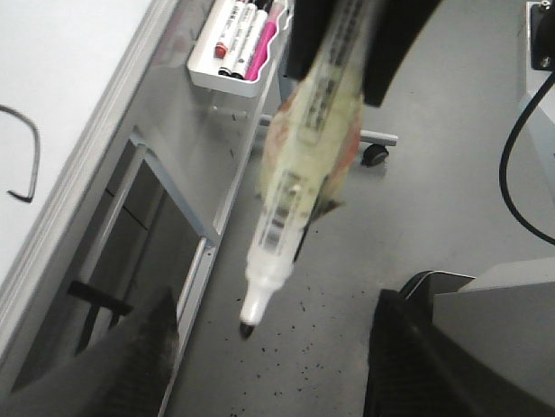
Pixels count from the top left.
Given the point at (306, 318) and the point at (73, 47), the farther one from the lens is the point at (306, 318).
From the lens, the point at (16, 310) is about 258 millimeters away.
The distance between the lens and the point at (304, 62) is 111 millimeters.
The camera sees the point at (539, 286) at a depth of 563 millimeters.
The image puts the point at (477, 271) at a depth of 1067 millimeters.
